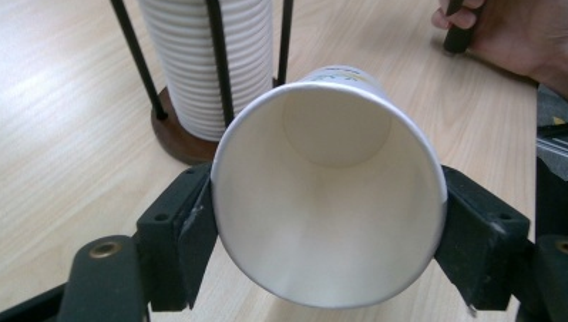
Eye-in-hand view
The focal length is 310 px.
### Which is at less depth: the spot at pixel column 192, row 42 or the spot at pixel column 63, row 6?
the spot at pixel column 192, row 42

### Which is at less depth: the spot at pixel column 197, row 215 or the spot at pixel column 417, row 17?
the spot at pixel column 197, row 215

### Which is at less depth: the spot at pixel column 57, row 250 or the spot at pixel column 488, row 77?
the spot at pixel column 57, row 250

### What depth would a depth sensor at the camera report for the spot at pixel column 140, row 27?
around 32.0cm

### Estimate how far the spot at pixel column 488, row 77 lies from the spot at pixel column 140, row 27 in the physical scene.
around 36.2cm

